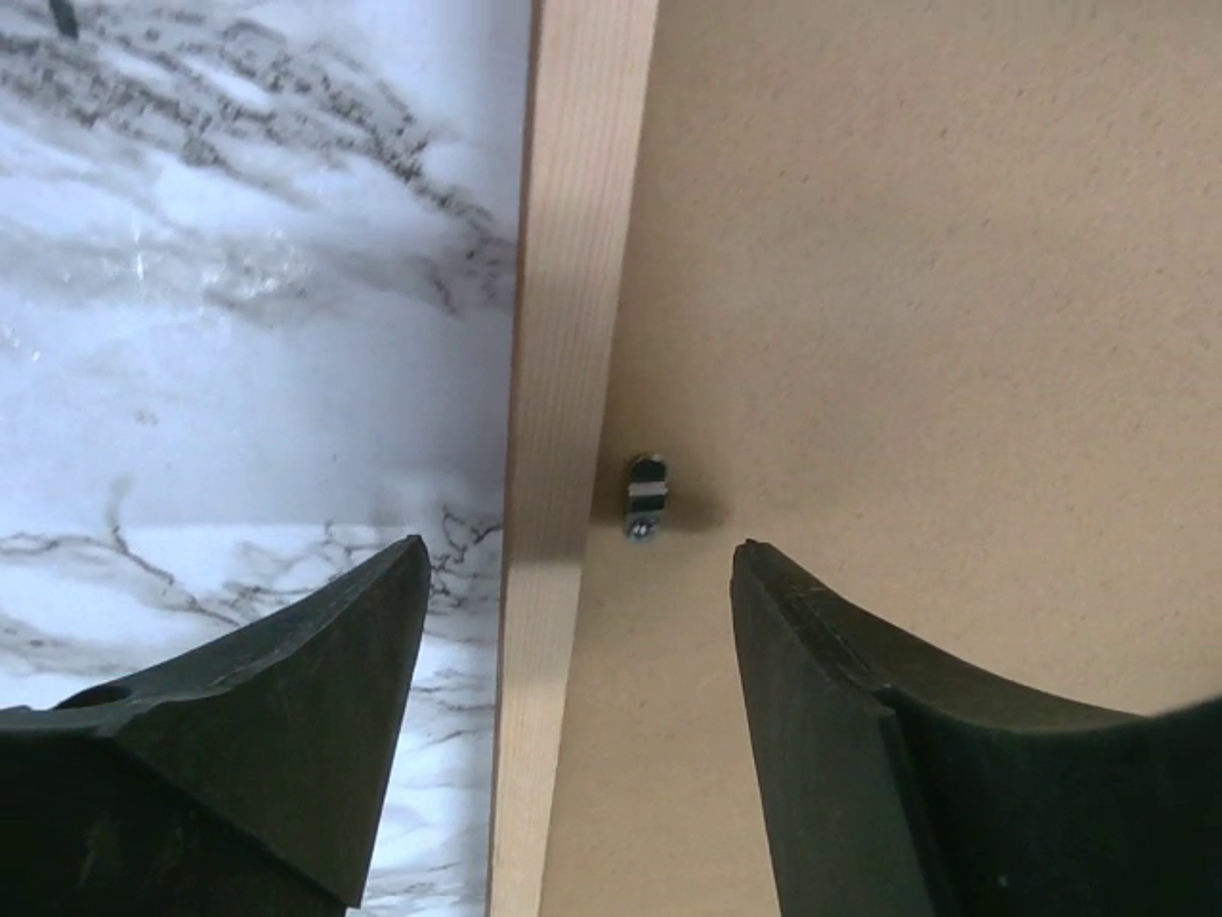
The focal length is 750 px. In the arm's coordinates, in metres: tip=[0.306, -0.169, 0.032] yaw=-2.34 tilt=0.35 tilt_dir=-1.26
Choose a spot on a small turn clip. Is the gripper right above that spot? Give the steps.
Small turn clip: pixel (648, 497)
Going straight down, the gripper lands at: (584, 561)
Error right in the image ≈ 0.016 m
Error up in the image ≈ 0.005 m
Image right, in the arm's axes = (cos(yaw), sin(yaw)) = (cos(-2.34), sin(-2.34)) = (-0.696, -0.718)
Image up, in the arm's axes = (-sin(yaw), cos(yaw)) = (0.718, -0.696)
Move = error right × image right + error up × image up = 0.016 × (-0.696, -0.718) + 0.005 × (0.718, -0.696) = (-0.008, -0.015) m
Goal = tip + move = (0.306, -0.169) + (-0.008, -0.015) = (0.298, -0.184) m
Distance to move = √((-0.008)² + (-0.015)²) = 0.017 m
Lined up (within 0.02 m)? 0.017 < 0.02, so yes
